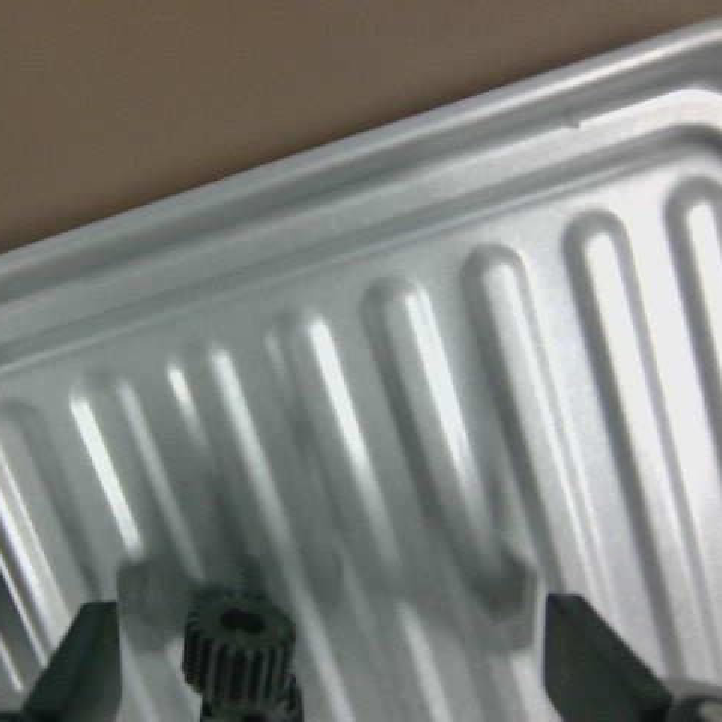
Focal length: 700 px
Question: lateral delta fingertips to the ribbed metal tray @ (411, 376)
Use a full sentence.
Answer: Seen from the wrist camera, the ribbed metal tray @ (411, 376) is offset from the fingertips by 15 millimeters to the right.

